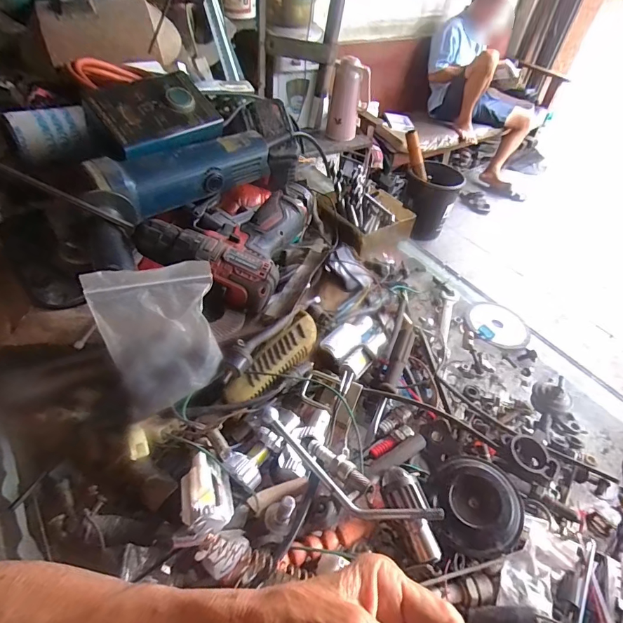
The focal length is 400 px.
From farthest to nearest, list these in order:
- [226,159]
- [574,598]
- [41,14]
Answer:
[41,14] > [226,159] > [574,598]

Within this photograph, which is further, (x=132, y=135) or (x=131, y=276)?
(x=132, y=135)

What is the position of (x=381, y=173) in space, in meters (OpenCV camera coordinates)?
(0.399, -0.788, 2.311)

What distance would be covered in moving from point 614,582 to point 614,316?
223.2cm

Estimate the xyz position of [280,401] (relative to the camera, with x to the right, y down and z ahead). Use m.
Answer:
(-0.030, 0.086, 0.386)

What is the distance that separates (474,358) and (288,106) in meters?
1.827

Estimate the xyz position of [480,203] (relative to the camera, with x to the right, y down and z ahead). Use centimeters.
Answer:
(110.6, -71.0, 265.0)

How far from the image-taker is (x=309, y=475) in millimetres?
318

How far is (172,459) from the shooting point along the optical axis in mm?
336

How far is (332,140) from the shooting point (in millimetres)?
1977

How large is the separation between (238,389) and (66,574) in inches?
6.66

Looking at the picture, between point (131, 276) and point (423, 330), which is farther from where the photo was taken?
point (423, 330)

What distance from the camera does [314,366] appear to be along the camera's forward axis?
0.403 metres

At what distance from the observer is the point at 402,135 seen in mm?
2379

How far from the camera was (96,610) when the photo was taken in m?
0.218

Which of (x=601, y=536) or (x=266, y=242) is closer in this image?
(x=601, y=536)

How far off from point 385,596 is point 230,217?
0.424m

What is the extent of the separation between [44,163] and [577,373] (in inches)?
27.97

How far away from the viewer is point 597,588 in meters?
0.288

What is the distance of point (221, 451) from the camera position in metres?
0.311

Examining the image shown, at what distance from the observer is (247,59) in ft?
5.493

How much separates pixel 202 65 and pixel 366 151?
128.8 cm

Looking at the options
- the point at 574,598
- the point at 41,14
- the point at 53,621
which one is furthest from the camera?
the point at 41,14
